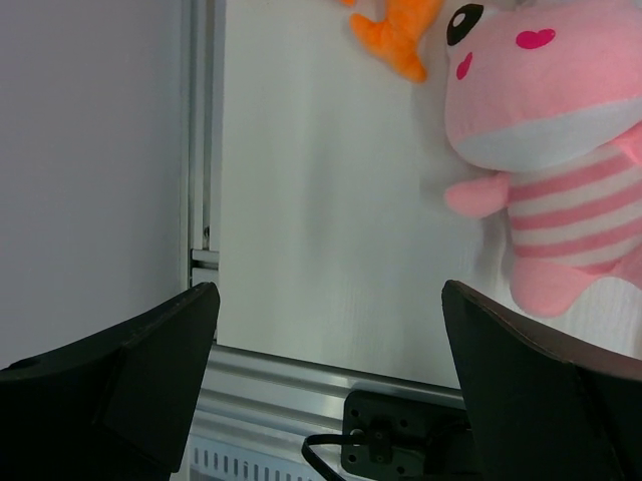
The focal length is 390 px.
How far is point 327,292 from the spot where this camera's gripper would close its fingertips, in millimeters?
182

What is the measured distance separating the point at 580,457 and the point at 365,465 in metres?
0.299

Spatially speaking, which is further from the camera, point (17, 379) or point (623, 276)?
point (623, 276)

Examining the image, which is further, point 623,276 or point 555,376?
point 623,276

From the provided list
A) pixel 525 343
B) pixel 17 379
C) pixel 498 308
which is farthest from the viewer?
pixel 498 308

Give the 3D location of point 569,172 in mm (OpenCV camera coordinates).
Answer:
(133, -37, 212)

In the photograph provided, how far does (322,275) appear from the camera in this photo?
0.330 m

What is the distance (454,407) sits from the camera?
12.03 inches

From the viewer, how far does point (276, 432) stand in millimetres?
354

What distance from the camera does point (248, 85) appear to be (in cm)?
33.5

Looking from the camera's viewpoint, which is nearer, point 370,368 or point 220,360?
point 370,368

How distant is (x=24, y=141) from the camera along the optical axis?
27.0 centimetres

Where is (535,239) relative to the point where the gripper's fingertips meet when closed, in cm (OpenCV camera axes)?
(12.5, -2.0, 8.6)

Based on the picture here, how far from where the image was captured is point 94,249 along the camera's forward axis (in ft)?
1.085

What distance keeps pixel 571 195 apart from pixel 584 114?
0.046 metres

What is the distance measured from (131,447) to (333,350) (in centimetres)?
25.4

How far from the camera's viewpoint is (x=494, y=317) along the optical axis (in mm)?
103

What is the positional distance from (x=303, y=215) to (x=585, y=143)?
7.97 inches

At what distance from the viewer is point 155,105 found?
0.375 meters

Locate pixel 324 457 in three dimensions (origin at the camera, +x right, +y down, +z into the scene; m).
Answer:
(-0.001, 0.190, 0.342)

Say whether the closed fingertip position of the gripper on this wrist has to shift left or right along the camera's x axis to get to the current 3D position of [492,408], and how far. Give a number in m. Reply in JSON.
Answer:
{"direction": "right", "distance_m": 0.043}

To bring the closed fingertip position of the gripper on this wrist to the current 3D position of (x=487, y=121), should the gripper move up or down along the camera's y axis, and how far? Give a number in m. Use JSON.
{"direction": "up", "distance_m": 0.085}

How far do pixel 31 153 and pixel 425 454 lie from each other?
14.15 inches

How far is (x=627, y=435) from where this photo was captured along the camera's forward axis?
57 mm

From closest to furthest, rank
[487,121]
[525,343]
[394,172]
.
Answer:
1. [525,343]
2. [487,121]
3. [394,172]

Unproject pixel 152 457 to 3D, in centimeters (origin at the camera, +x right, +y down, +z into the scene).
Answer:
(-4.3, 5.4, 9.7)

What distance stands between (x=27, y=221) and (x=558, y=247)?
35.4cm
